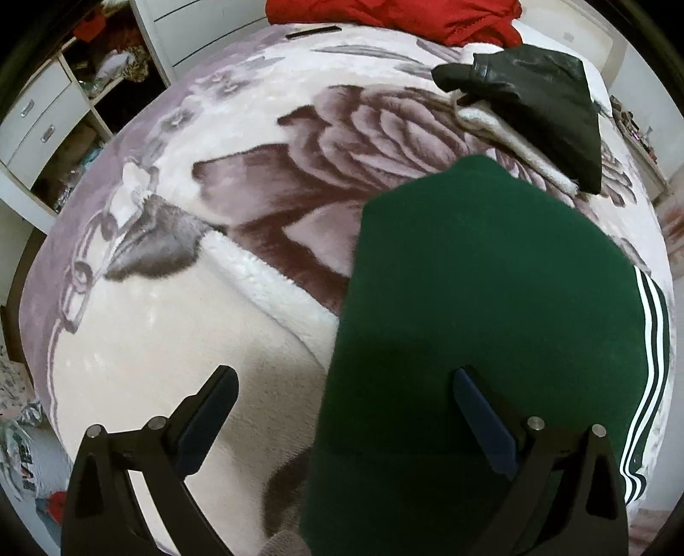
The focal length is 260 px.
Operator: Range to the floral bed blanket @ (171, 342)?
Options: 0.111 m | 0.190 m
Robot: 0.190 m
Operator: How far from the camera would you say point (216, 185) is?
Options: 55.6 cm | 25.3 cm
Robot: 25.3 cm
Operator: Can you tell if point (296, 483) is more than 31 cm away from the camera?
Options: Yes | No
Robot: No
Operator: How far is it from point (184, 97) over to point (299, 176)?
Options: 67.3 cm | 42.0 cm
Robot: 42.0 cm
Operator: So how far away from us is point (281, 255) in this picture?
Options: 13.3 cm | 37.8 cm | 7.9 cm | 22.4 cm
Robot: 22.4 cm
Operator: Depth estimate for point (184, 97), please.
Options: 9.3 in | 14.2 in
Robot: 14.2 in
